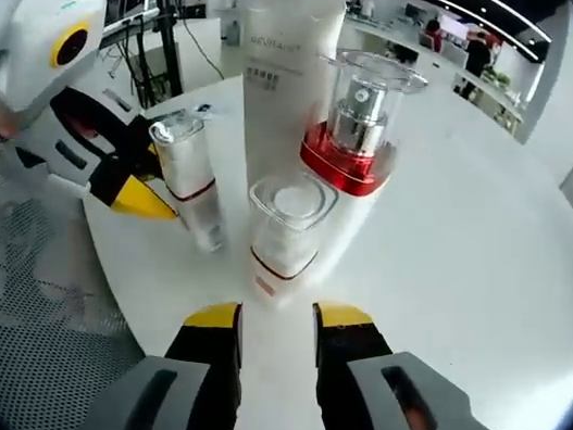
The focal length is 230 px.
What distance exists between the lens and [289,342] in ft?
0.52

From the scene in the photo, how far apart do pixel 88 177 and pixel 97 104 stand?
5.2 centimetres

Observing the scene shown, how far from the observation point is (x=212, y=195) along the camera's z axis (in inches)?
5.52

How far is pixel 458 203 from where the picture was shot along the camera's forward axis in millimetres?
266

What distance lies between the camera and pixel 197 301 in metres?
0.17

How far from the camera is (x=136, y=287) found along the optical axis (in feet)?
0.55

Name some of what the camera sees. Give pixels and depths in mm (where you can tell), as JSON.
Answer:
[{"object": "white round table", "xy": [472, 241], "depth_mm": 229}, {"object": "slim clear-capped bottle", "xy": [187, 176]}, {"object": "red band", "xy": [339, 168]}, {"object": "short clear-capped bottle", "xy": [285, 225]}, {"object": "tall white tube", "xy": [282, 57], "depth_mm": 87}]

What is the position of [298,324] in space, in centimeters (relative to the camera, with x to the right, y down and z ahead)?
(1.0, 8.6, 16.7)

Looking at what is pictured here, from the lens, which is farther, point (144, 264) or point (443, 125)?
point (443, 125)

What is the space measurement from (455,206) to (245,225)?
11.11 inches

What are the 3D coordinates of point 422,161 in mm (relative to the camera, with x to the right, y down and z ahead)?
(217, -83, 313)

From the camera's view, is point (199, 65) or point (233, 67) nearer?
point (199, 65)

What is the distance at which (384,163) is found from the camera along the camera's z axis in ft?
0.28

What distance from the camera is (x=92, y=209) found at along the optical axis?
0.21m

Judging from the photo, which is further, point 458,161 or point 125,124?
point 458,161

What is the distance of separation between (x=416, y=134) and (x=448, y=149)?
75mm

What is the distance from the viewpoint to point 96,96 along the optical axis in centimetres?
9.9

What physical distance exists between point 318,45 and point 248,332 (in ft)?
0.61
